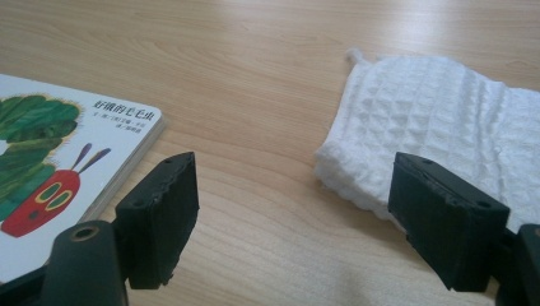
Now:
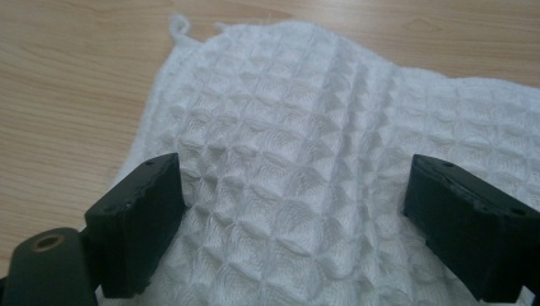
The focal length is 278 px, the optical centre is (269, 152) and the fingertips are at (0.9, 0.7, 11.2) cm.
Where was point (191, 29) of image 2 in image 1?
[364, 56]
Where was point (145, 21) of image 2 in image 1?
[327, 51]
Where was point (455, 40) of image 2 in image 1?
out of view
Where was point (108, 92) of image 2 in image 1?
[313, 85]
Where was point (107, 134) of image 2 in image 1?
[318, 105]
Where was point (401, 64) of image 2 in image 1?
[508, 85]
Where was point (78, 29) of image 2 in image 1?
[287, 53]
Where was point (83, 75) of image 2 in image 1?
[296, 76]
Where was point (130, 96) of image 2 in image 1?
[327, 88]
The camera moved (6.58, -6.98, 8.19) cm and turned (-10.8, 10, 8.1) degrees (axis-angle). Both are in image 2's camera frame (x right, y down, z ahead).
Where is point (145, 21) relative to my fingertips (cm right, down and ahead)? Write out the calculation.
Match in image 1: (327, 51)
Lens distortion: small
With the camera's turn undone = (327, 51) rotated by (10.8, -10, -8.1) degrees = (261, -15)
Shift in x = 261 − 145 = 116 px
Pixels from centre = 261 − 269 = -8 px
Depth = (focal length × move right − pixels from centre × move ahead) ÷ shift = (278 × 6.58 − (-8) × 8.19) ÷ 116 = (1829.24 − (-65.52)) ÷ 116 = 1894.76 ÷ 116 = 16.3 cm
Right of the camera = (x − centre x) × depth ÷ focal length = (145 − 269) × 16.3 ÷ 278 = -7.3 cm
Down from the camera = (y − centre y) × depth ÷ focal length = (21 − 152) × 16.3 ÷ 278 = -7.7 cm
From the fingertips = (right, down, depth) − fingertips = (-7.3, -7.7, 16.3) − (0.9, 0.7, 11.2) = (-8.2, -8.4, 5.1) cm
Between the fingers? no
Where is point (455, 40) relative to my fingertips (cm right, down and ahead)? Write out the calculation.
Match in image 1: out of view, so can't triangulate
Estimated depth ≈ 15.2 cm
Right of the camera ≈ 10.3 cm
Down from the camera ≈ -6.2 cm
From the fingertips = (right, down, depth) − fingertips = (10.3, -6.2, 15.2) − (0.9, 0.7, 11.2) = (9.4, -6.9, 4.0) cm
Between the fingers? no
